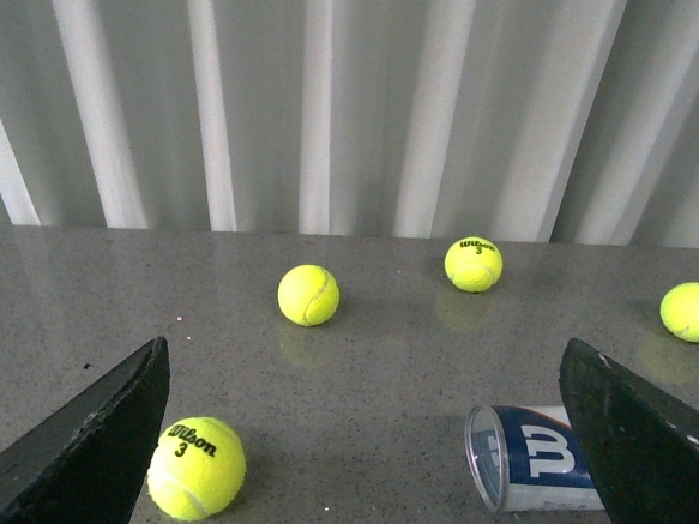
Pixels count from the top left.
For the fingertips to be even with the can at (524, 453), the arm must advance 12.5 cm.
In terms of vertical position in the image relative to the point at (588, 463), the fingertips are further up.
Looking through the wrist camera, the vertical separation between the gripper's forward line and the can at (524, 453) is 19.4 cm down.
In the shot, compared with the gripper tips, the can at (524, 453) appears lower.
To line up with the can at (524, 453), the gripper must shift right.
